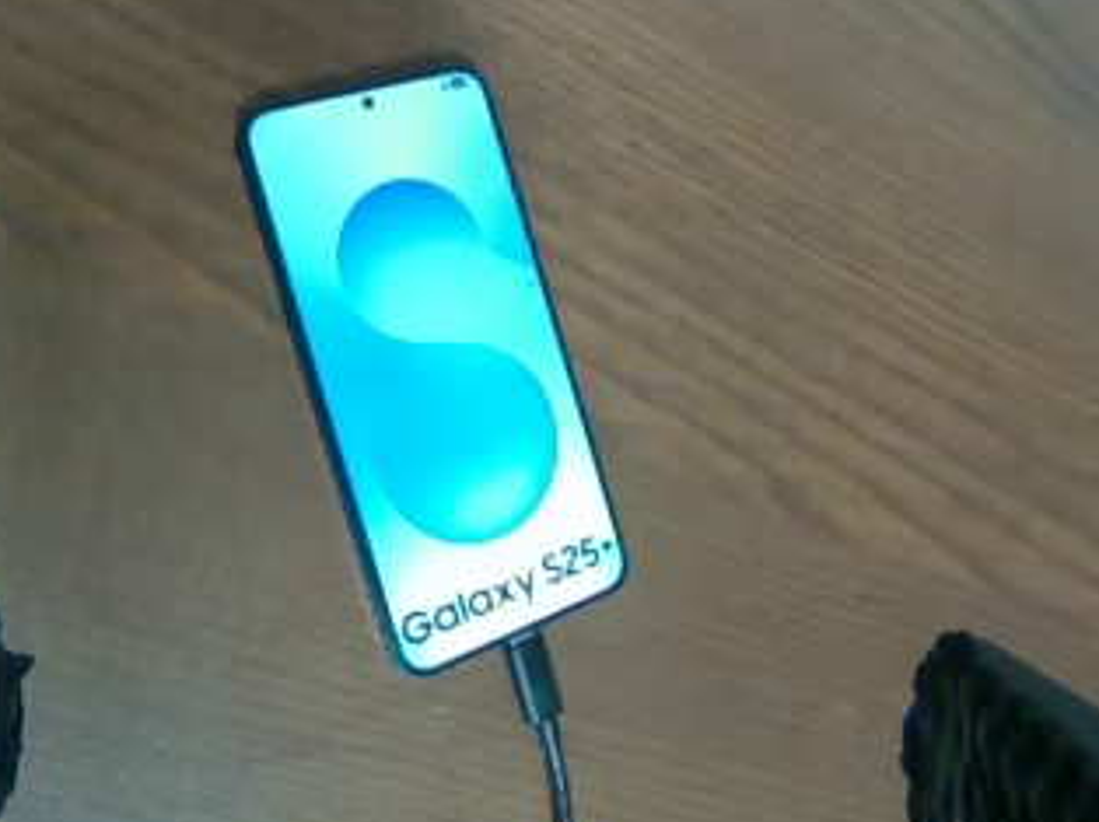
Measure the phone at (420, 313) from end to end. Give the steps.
True size ≈ 15.8 cm
Edges: (350, 78), (516, 631)
Size in pixels = sqrt((516 - 350)^2 + (631 - 78)^2) = 577 px
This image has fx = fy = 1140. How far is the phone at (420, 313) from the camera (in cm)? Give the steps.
Distance = focal length * true size / size in pixels = 1140 * 15.8 / 577 = 31.2 cm
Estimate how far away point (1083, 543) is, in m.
0.425
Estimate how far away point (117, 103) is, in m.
0.291
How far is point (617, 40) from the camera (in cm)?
36.0
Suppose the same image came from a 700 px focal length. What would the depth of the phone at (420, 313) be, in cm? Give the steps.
Distance = focal length * true size / size in pixels = 700 * 15.8 / 577 = 19.2 cm
